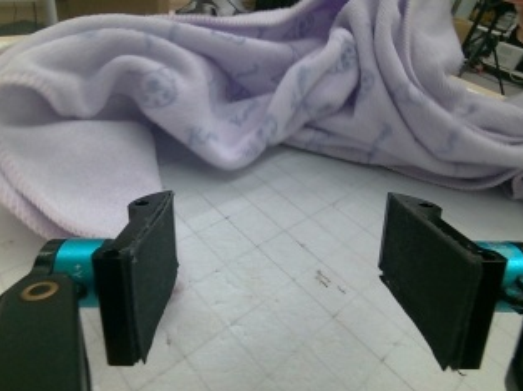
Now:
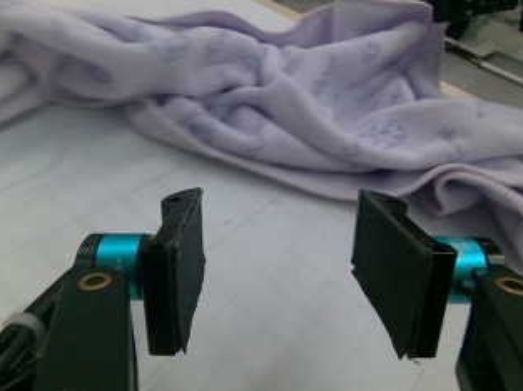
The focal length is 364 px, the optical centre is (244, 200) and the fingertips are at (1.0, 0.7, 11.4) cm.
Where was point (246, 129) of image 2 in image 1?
[366, 135]
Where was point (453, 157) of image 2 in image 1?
out of view
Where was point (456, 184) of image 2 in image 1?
out of view
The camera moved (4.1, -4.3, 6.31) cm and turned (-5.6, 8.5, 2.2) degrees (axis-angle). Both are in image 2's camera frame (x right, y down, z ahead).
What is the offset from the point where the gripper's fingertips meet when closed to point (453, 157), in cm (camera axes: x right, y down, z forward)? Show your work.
Same point in image 1: out of view, so can't triangulate
Estimated depth ~ 19.5 cm
Right of the camera = (x - centre x) * depth / focal length = (453 - 244) * 19.5 / 364 = 11.2 cm
Down from the camera = (y - centre y) * depth / focal length = (157 - 200) * 19.5 / 364 = -2.3 cm
Offset = (right, down, depth) - fingertips = (11.2, -2.3, 19.5) - (1.0, 0.7, 11.4) = (10.2, -3.0, 8.1) cm
Would closing now pinch that exact spot? no
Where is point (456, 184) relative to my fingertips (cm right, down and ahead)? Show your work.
Same point in image 1: out of view, so can't triangulate
Estimated depth ~ 19.8 cm
Right of the camera ~ 11.7 cm
Down from the camera ~ -0.9 cm
Offset = (right, down, depth) - fingertips = (11.7, -0.9, 19.8) - (1.0, 0.7, 11.4) = (10.7, -1.6, 8.4) cm
Would closing now pinch that exact spot? no
